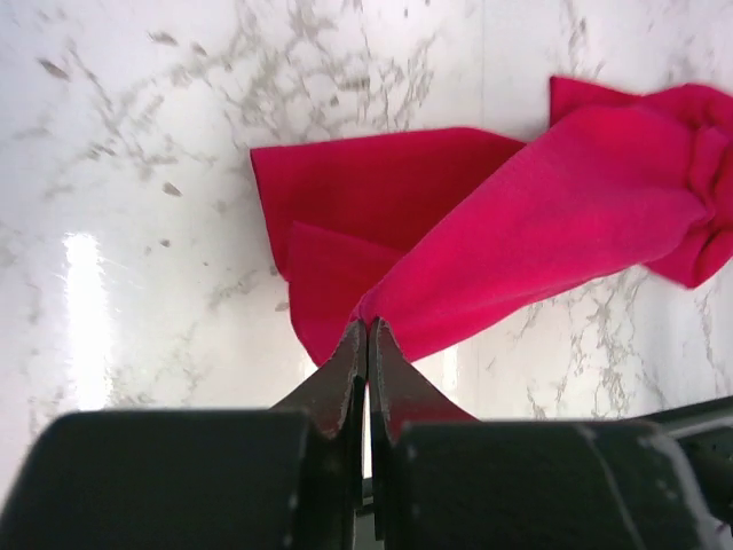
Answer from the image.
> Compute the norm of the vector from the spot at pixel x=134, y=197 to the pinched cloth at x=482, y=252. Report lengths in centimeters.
I'd say 21.3 cm.
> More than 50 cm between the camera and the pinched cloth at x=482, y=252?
no
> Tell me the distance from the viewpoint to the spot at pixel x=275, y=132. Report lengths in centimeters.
Estimated at 30.3 cm.
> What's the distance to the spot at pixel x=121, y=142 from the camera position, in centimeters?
About 26.6 cm.
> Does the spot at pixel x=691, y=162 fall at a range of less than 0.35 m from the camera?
no
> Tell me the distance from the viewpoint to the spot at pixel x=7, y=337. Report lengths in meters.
I'd say 0.251 m.
